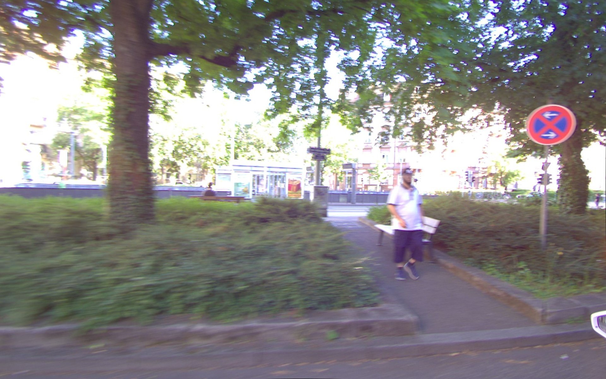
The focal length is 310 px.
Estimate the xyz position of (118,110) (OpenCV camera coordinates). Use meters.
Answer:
(-3.10, -1.29, 5.15)

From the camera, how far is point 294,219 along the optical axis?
610 cm

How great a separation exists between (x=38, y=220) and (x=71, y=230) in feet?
1.49

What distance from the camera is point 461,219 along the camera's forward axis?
245 inches

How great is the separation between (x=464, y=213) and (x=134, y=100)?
6553mm

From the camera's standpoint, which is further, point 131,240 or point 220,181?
point 220,181

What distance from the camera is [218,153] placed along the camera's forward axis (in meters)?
41.0

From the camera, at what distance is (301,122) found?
30.6 feet

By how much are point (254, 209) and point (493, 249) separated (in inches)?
207

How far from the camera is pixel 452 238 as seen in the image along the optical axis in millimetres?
6012

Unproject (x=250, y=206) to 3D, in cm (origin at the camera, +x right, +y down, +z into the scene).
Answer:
(-142, 36, 803)

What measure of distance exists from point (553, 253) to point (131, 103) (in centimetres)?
718

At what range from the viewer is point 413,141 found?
48.8 ft

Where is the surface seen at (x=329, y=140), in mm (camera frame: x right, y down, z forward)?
(3339, -7010, 43833)

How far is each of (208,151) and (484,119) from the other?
32.3 metres

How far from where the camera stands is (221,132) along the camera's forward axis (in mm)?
44092

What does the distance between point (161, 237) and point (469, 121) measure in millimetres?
12332

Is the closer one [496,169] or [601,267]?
[601,267]

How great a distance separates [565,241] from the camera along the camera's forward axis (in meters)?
5.36

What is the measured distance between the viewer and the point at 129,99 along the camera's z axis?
526 cm

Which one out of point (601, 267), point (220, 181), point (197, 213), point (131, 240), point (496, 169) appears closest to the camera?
point (131, 240)

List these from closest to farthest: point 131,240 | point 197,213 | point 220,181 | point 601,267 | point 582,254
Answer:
point 131,240, point 582,254, point 601,267, point 197,213, point 220,181

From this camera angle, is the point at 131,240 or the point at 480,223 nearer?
the point at 131,240
